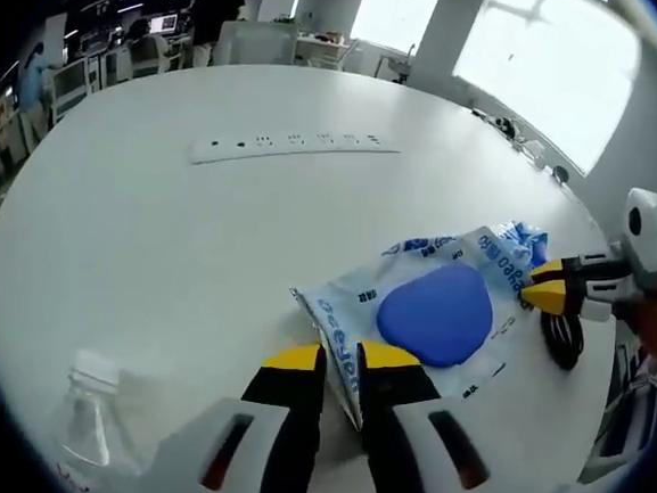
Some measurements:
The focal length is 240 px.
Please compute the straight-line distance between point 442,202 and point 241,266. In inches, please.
9.7
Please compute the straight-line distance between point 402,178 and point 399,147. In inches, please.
3.8
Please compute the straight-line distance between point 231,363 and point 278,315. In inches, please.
1.7
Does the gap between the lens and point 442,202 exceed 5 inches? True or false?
true
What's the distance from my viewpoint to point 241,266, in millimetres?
161
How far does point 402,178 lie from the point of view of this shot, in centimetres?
28.6
